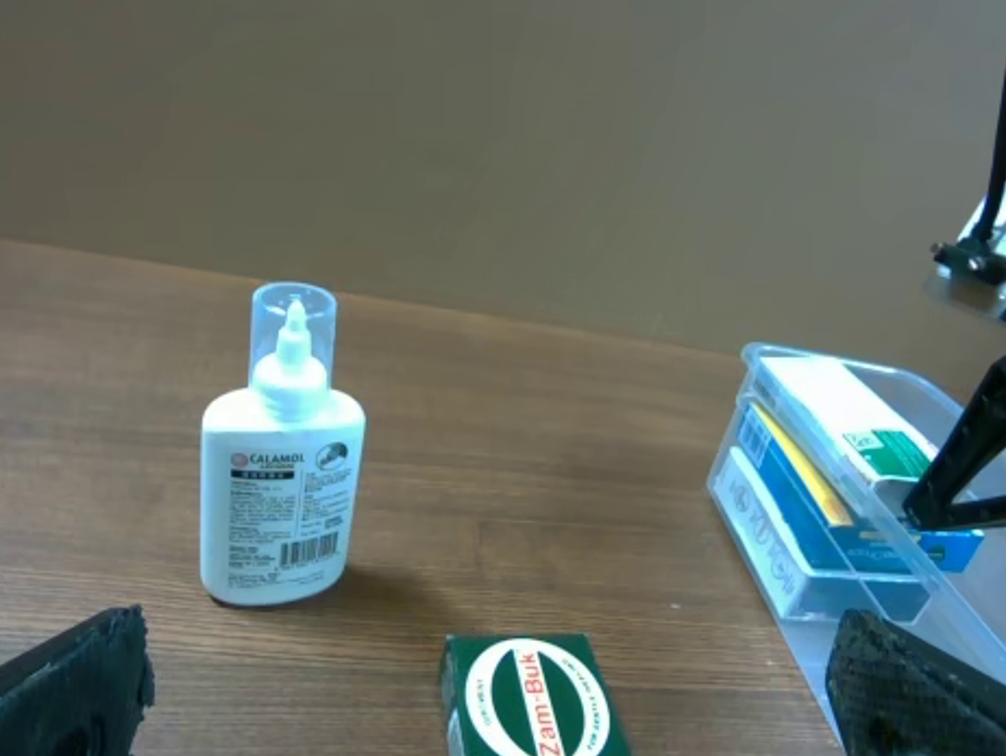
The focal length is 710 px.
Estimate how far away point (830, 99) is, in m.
0.565
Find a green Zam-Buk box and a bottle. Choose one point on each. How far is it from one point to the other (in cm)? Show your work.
Green Zam-Buk box: pixel (528, 709), depth ≈ 26.2 cm
Bottle: pixel (281, 425), depth ≈ 26.3 cm
Difference across the image ≈ 13.9 cm
Depth difference = 26.3 - 26.2 = 0.1 cm
Total distance = √(difference across the image² + depth difference²) = √(13.9² + 0.1²) = 13.9 cm
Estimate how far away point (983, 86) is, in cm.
57.0
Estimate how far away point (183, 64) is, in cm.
51.1
